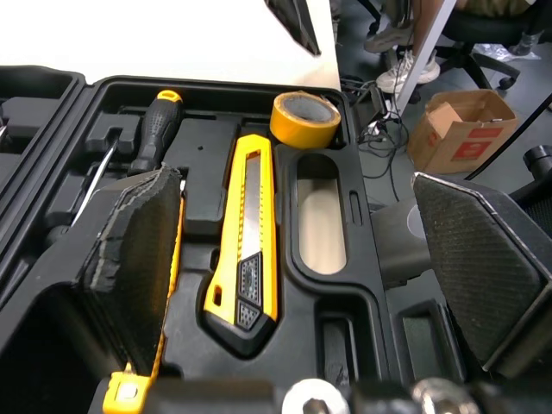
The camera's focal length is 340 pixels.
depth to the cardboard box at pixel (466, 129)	99.7 centimetres
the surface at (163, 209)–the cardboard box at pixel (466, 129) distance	111.2 centimetres
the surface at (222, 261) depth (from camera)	17.6 centimetres
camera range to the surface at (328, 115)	23.4 centimetres
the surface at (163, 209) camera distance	8.0 centimetres
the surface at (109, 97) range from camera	24.9 centimetres
